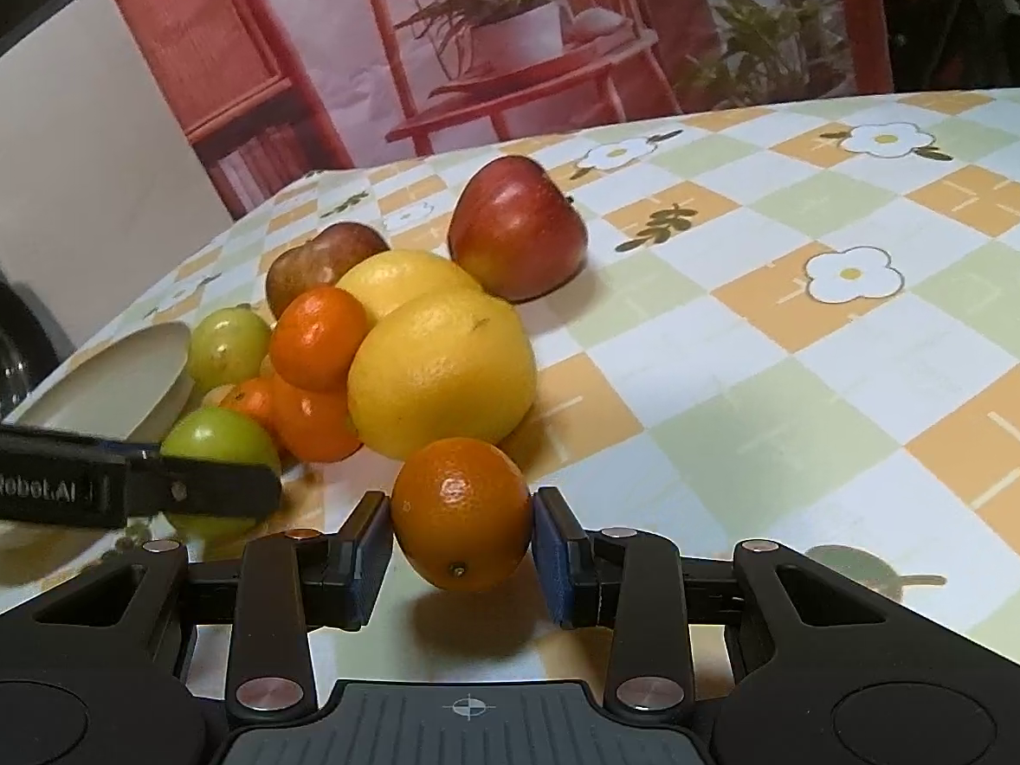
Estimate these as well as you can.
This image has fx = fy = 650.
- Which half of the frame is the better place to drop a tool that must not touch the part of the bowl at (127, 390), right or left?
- right
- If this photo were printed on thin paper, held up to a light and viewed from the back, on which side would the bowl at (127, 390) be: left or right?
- right
